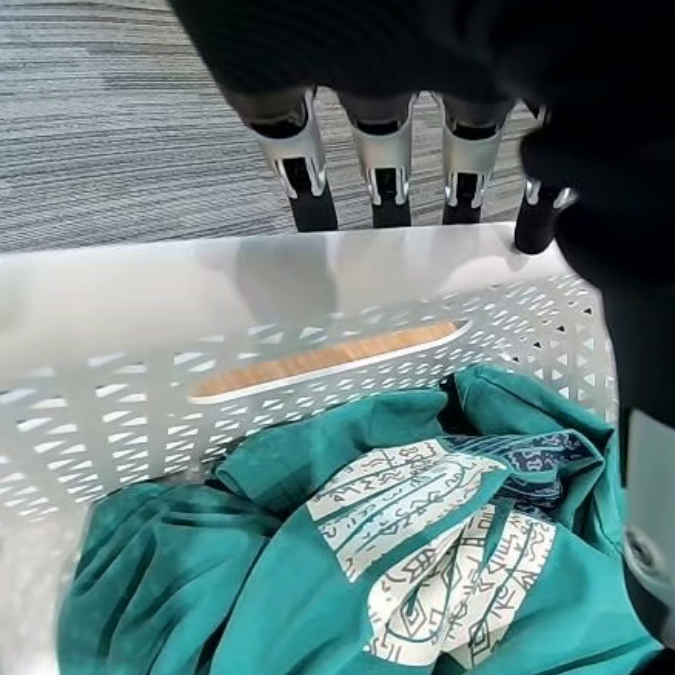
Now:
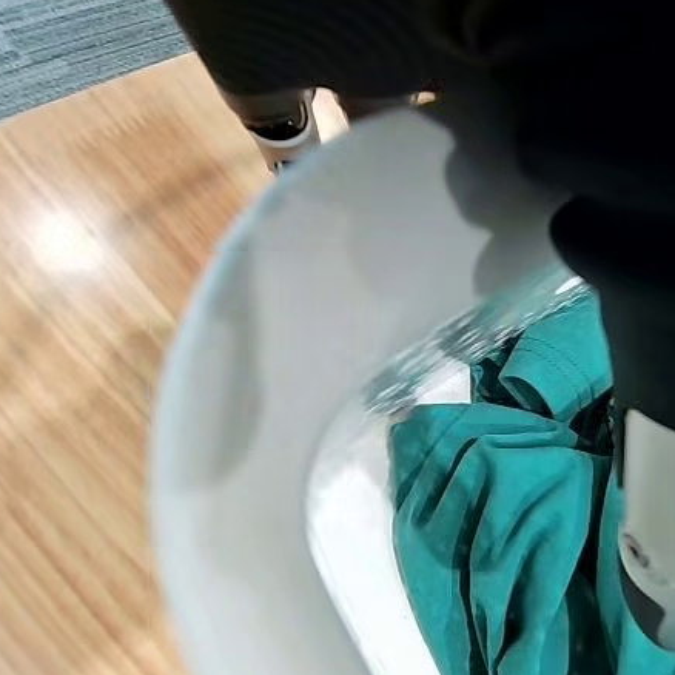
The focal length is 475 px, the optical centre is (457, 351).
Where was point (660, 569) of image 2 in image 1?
on the gripper
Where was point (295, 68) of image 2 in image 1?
on the gripper
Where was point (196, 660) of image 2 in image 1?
out of view
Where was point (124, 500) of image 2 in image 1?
out of view
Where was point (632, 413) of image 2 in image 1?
on the gripper
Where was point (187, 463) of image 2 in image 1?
out of view
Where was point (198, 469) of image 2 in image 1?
out of view
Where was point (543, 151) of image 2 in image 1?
on the gripper
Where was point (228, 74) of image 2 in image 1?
on the gripper
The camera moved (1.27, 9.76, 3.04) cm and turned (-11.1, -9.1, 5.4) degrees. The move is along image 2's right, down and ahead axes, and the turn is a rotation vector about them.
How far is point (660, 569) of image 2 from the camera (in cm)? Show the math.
In image 1: it moves with the camera, so can't triangulate
Depth by eye ≈ 7.5 cm
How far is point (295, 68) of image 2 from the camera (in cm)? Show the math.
In image 1: it moves with the camera, so can't triangulate
Depth by eye ≈ 6.5 cm
